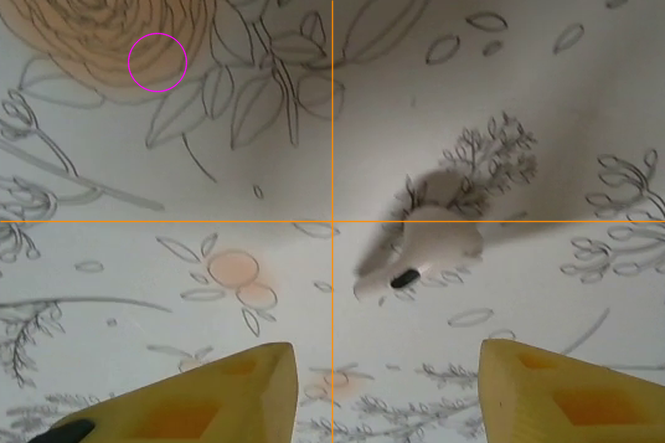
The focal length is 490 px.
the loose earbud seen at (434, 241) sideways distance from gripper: 0.009 meters right
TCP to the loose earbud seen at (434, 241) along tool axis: 0.010 meters
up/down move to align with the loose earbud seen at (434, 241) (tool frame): 0.021 meters up
